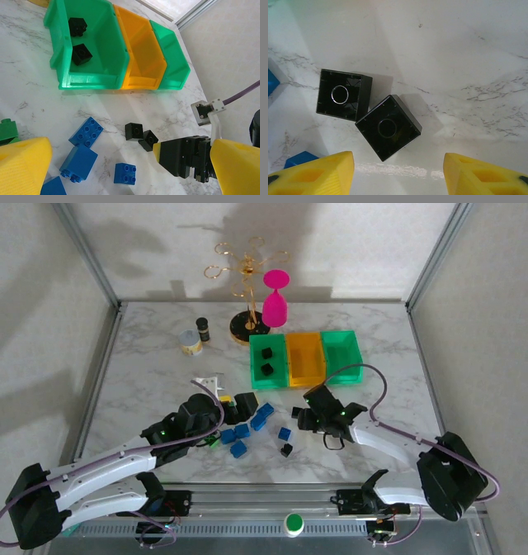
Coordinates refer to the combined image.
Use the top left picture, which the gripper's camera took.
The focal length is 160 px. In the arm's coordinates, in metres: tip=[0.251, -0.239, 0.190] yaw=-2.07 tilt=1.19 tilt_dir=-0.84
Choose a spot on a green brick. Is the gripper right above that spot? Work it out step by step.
Green brick: pixel (8, 129)
Going straight down, the gripper lands at: (47, 170)
Gap right in the picture ≈ -0.060 m
Gap up in the picture ≈ 0.037 m
Picture right, in the arm's axes = (cos(yaw), sin(yaw)) = (cos(-2.07), sin(-2.07)) = (-0.479, -0.878)
Picture up, in the arm's axes = (-sin(yaw), cos(yaw)) = (0.878, -0.479)
Move = gap right · picture right + gap up · picture up = -0.060 · (-0.479, -0.878) + 0.037 · (0.878, -0.479) = (0.061, 0.035) m
Target = tip + move = (0.251, -0.239) + (0.061, 0.035) = (0.312, -0.204) m
Length of the move = √(0.061² + 0.035²) = 0.070 m
Lined up (within 0.02 m)? 0.070 ≥ 0.02, so no
